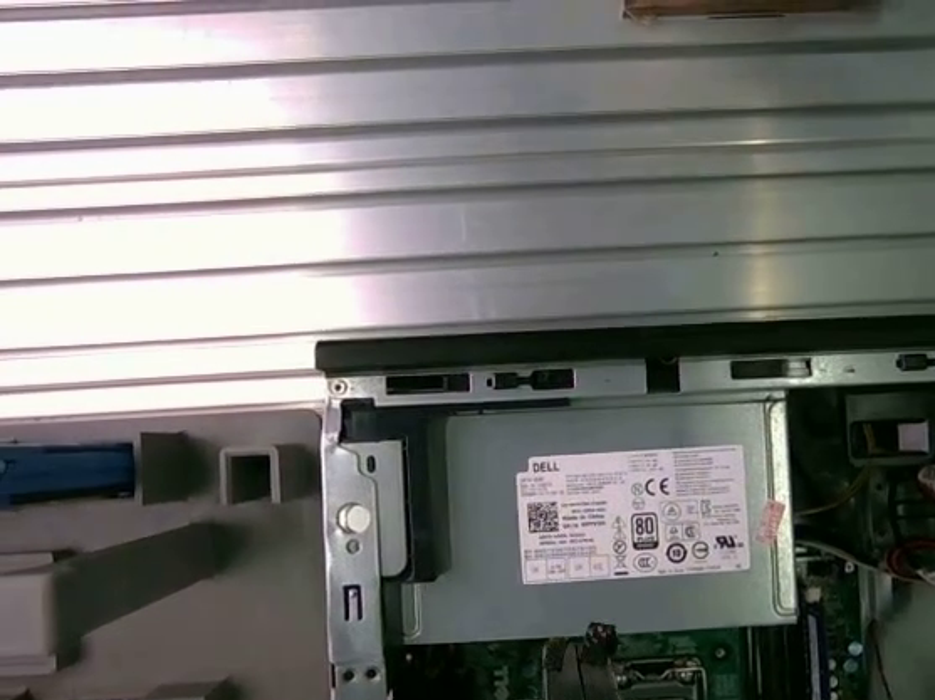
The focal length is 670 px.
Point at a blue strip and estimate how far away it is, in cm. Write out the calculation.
Location: (67, 472)
Opposite edges: (67, 445), (69, 499)
Size in the image = √((69 − 67)² + (499 − 445)²) = 54 px
Physical size ≈ 2.4 cm
Distance from the camera = focal length × physical size / size in the image = 670 × 2.4 / 54 = 29.8 cm
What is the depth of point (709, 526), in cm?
22.3
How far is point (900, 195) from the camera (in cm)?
38.9
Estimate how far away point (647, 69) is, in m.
0.387
